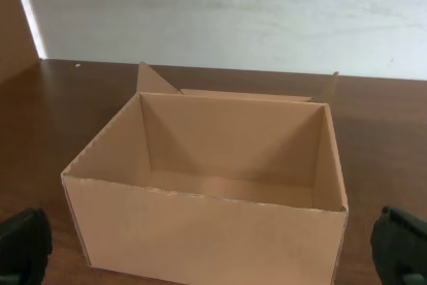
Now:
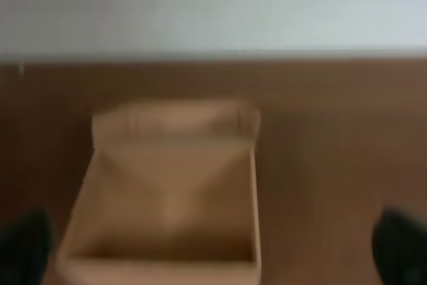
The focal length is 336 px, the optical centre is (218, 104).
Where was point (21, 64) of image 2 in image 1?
[77, 62]
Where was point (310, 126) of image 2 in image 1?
[391, 130]
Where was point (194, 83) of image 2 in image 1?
[251, 86]
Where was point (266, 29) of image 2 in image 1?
[336, 39]
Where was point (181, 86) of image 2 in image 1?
[236, 87]
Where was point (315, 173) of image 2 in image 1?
[403, 174]
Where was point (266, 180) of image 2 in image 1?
hidden
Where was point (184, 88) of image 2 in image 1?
[239, 89]
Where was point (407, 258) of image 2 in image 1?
on the gripper
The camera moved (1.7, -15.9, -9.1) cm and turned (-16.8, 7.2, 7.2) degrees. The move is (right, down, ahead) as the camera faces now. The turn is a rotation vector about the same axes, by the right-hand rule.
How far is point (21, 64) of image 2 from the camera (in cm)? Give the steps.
In image 1: (77, 62)
Lens distortion: small
Corrected for the turn = (77, 62) rotated by (16.8, -7.2, -7.2) degrees = (-2, -27)
Parallax in y = -27 - 64 = -91 px
Pixels from centre = -27 - 104 = -131 px
Depth = (focal length * move down - pixels from centre * move ahead) / parallax = (336 * (-15.9) - (-131) * (-9.1)) / (-91) = (-5342.4 - 1192.1) / (-91) = -6534.5 / (-91) = 71.8 cm
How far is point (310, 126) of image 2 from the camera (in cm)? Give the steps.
In image 1: (391, 130)
Lens distortion: small
Corrected for the turn = (391, 130) rotated by (16.8, -7.2, -7.2) degrees = (340, 13)
Parallax in y = 13 - 126 = -113 px
Pixels from centre = 13 - 104 = -91 px
Depth = (focal length * move down - pixels from centre * move ahead) / parallax = (336 * (-15.9) - (-91) * (-9.1)) / (-113) = (-5342.4 - 828.1) / (-113) = -6170.5 / (-113) = 54.6 cm
